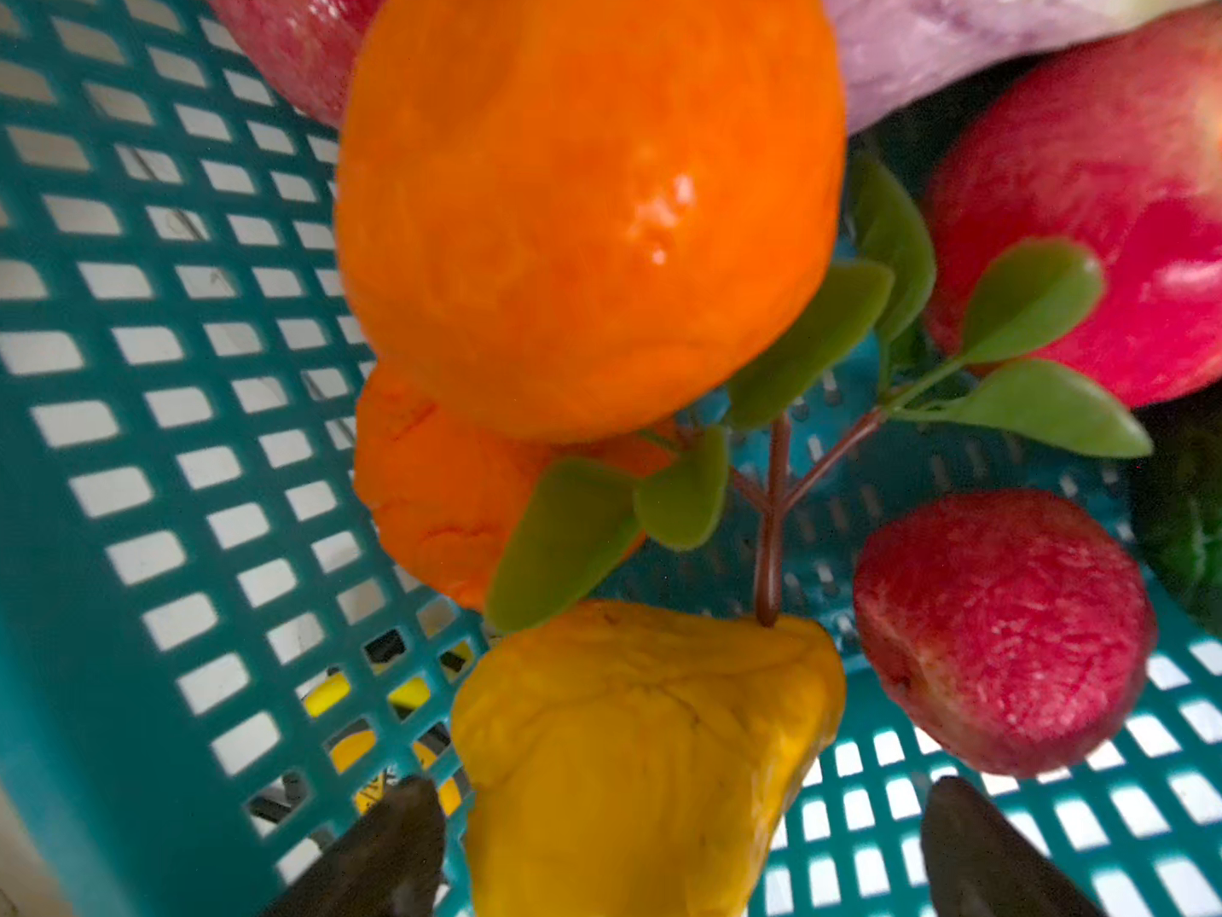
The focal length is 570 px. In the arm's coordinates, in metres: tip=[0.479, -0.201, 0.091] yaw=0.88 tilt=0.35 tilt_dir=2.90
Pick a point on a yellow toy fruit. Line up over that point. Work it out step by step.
Yellow toy fruit: pixel (630, 814)
Where the gripper would land: (679, 813)
Gap right in the image ≈ -0.007 m
Gap up in the image ≈ 0.005 m
Image right, in the arm's axes = (cos(yaw), sin(yaw)) = (cos(0.88), sin(0.88)) = (0.637, 0.771)
Image up, in the arm's axes = (-sin(yaw), cos(yaw)) = (-0.771, 0.637)
Move = gap right * image right + gap up * image up = -0.007 * (0.637, 0.771) + 0.005 * (-0.771, 0.637) = (-0.008, -0.002) m
Target = tip + move = (0.479, -0.201) + (-0.008, -0.002) = (0.471, -0.203) m
Distance to move = sqrt((-0.008)^2 + (-0.002)^2) = 0.008 m
Lined up before the move (within 0.02 m)? 0.008 < 0.02, so yes
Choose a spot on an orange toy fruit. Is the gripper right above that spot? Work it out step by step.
Orange toy fruit: pixel (584, 202)
Where the gripper would land: (679, 813)
Gap right in the image ≈ -0.005 m
Gap up in the image ≈ 0.081 m
Image right, in the arm's axes = (cos(yaw), sin(yaw)) = (cos(0.88), sin(0.88)) = (0.637, 0.771)
Image up, in the arm's axes = (-sin(yaw), cos(yaw)) = (-0.771, 0.637)
Move = gap right * image right + gap up * image up = -0.005 * (0.637, 0.771) + 0.081 * (-0.771, 0.637) = (-0.066, 0.048) m
Target = tip + move = (0.479, -0.201) + (-0.066, 0.048) = (0.413, -0.153) m
Distance to move = sqrt((-0.066)^2 + 0.048^2) = 0.082 m
Lined up (within 0.02 m)? 0.082 >= 0.02, so no
